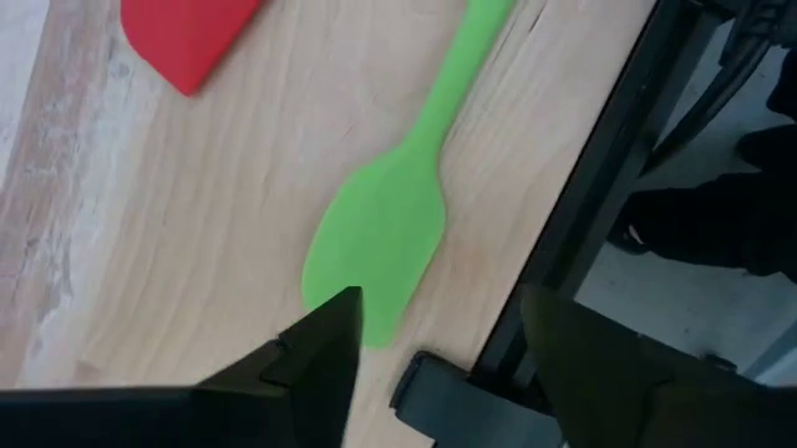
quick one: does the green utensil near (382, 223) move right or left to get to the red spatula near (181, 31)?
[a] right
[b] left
[b]
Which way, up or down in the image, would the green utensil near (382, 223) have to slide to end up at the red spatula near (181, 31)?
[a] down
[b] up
[b]
